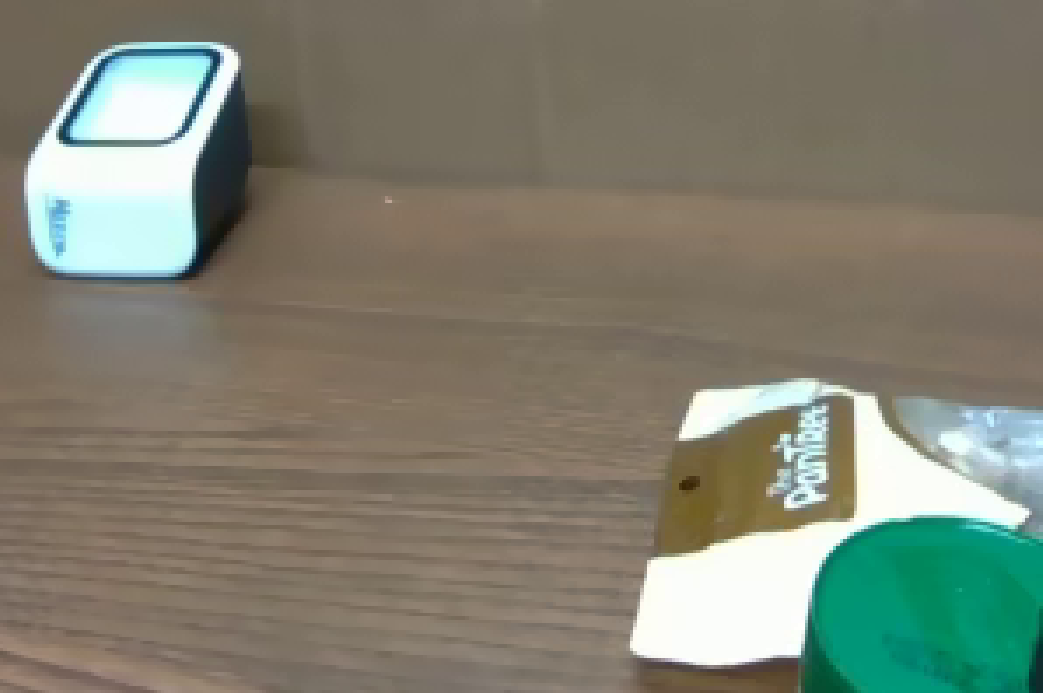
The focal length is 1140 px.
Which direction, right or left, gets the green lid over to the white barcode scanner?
Left

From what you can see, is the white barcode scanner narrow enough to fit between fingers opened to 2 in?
No

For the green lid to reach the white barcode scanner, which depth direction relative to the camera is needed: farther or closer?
Farther

